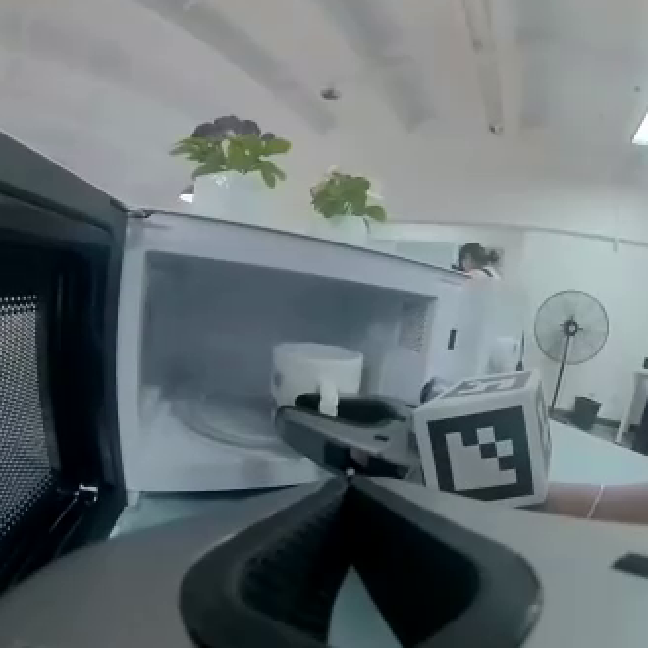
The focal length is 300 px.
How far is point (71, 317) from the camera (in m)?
0.136
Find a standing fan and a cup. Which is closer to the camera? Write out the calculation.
Standing fan: at (572, 328), depth ≈ 278.9 cm
Cup: at (317, 374), depth ≈ 27.8 cm
Compare the depths: 27.8 < 278.9
Closer: cup
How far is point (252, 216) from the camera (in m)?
0.318
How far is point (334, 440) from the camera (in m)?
0.196
